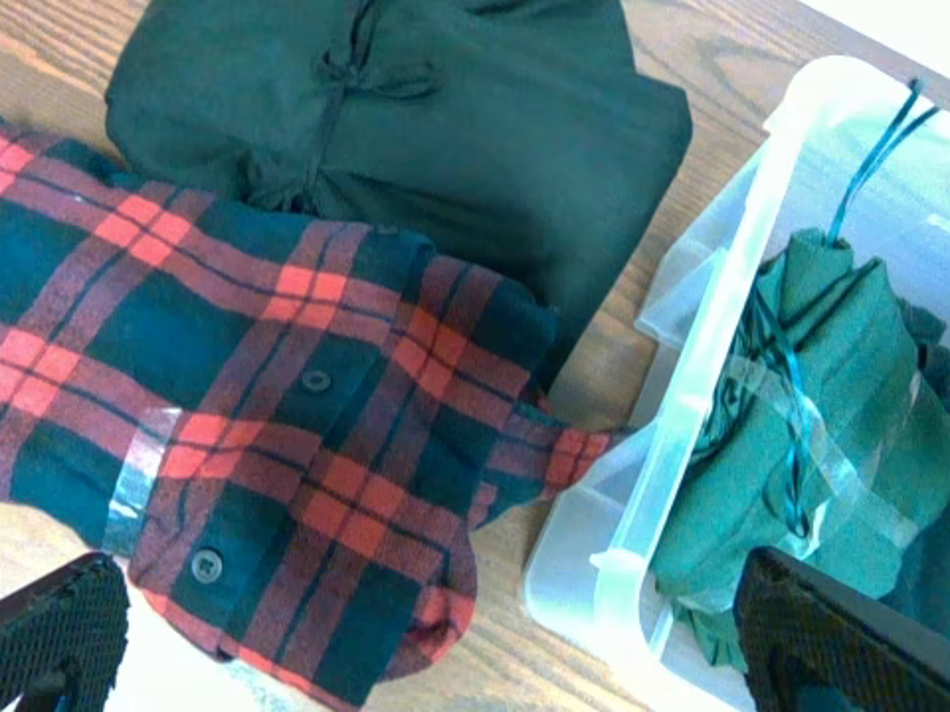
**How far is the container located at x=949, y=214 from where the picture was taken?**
Approximately 30 centimetres

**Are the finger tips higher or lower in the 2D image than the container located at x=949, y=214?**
Lower

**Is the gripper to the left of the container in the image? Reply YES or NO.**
YES

